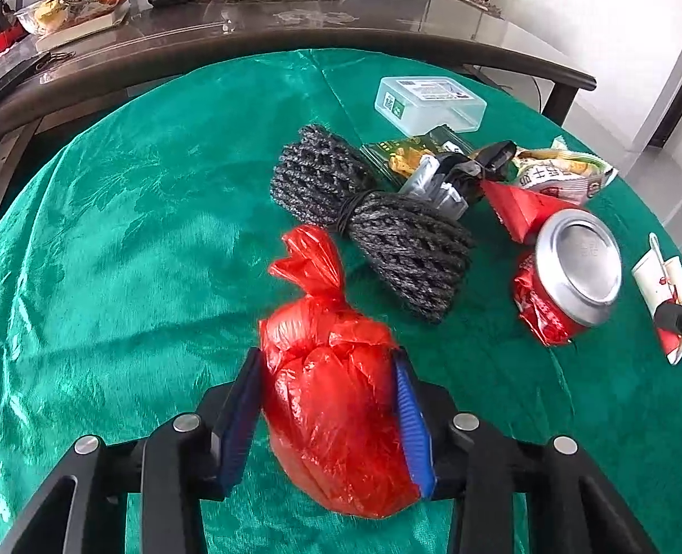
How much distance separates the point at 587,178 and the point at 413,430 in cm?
20.0

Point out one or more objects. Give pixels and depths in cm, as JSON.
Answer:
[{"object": "knotted red plastic bag", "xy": [334, 406], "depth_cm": 9.6}]

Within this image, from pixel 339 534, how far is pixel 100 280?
0.554ft

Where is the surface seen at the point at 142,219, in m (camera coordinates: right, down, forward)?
(-0.118, -0.034, 0.179)

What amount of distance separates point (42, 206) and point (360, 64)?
1.112ft

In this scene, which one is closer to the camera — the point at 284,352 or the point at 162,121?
the point at 284,352

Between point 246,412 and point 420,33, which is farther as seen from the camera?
point 420,33

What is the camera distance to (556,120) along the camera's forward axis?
65.9cm

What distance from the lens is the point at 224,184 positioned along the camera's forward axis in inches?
8.00

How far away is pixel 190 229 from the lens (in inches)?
7.09

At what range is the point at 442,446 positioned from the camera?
0.071 meters

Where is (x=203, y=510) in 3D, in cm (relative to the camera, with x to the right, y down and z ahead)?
(-5.3, 9.2, 10.5)

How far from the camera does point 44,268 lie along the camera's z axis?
5.88 inches

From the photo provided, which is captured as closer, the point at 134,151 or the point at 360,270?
the point at 360,270

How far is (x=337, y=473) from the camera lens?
0.292 feet

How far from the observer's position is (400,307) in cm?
16.8

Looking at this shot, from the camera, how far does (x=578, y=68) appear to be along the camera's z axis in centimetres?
53.2

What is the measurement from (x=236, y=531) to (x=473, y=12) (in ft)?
3.368
